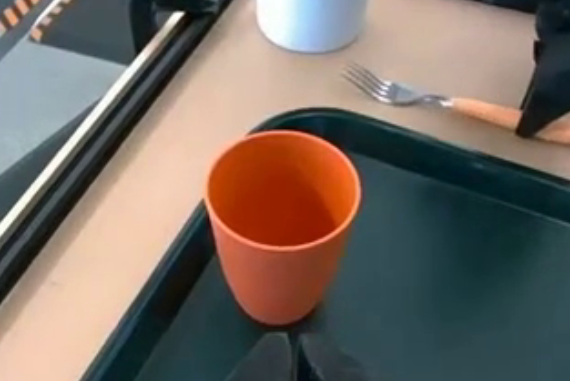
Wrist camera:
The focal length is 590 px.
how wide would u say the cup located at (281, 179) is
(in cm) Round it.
around 8 centimetres
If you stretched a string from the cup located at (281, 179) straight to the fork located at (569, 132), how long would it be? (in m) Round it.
around 0.26 metres
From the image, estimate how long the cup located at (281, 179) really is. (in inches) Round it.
around 4 inches
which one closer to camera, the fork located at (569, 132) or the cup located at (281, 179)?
the cup
